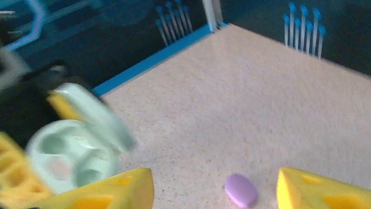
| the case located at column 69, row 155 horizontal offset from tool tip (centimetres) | left by 9.3 |
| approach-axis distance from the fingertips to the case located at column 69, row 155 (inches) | 2.3 |
